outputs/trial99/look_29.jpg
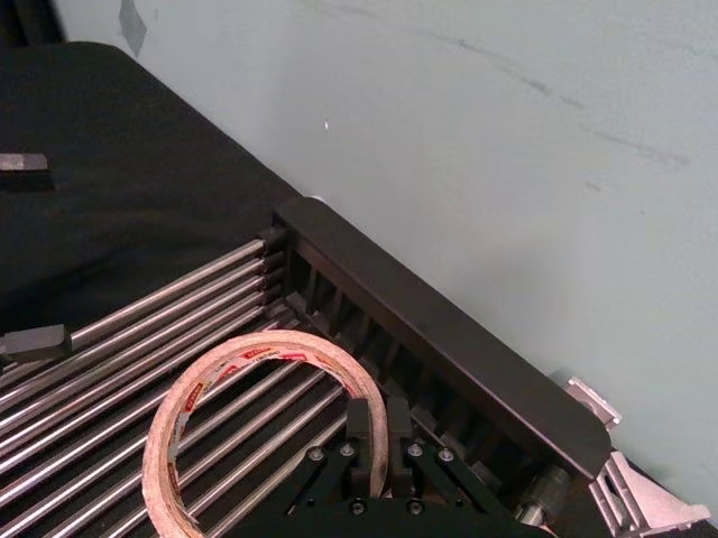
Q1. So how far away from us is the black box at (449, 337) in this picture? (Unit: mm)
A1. 224

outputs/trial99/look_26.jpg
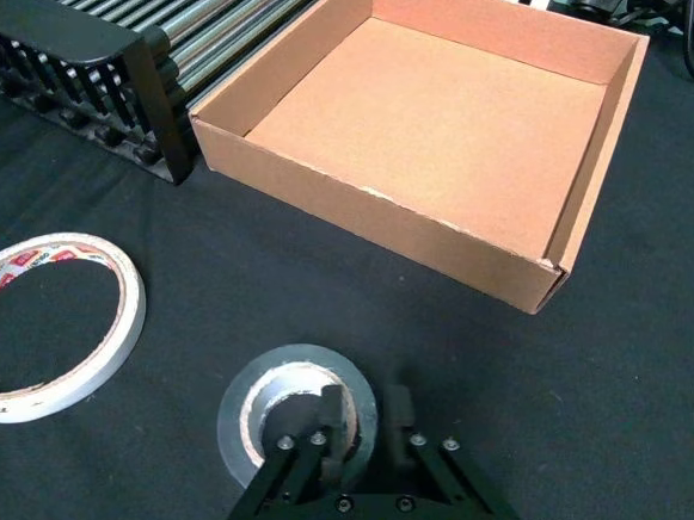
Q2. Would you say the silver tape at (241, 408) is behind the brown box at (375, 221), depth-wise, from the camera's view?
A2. No.

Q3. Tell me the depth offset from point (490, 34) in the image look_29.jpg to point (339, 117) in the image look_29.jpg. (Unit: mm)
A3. 113

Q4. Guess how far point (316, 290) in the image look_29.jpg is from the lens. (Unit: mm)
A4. 286

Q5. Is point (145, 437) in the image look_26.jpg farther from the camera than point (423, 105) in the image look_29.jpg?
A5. No.

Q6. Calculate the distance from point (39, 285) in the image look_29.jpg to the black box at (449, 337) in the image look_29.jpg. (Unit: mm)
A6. 289

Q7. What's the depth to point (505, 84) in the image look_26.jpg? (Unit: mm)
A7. 321

